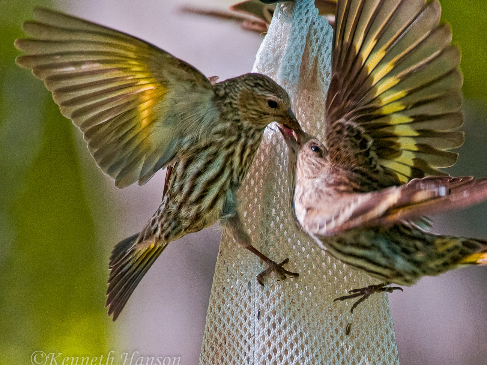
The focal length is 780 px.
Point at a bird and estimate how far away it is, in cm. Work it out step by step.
Pixel: (155, 130)
Edge pixels: (42, 8), (284, 278)
Size in pixels = √((284 - 42)² + (278 - 8)²) = 363 px
True size ≈ 10.5 cm
Distance = focal length × true size / size in pixels = 780 × 10.5 / 363 = 22.6 cm
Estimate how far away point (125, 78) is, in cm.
21.8
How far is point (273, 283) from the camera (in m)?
0.226
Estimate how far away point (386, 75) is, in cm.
21.7
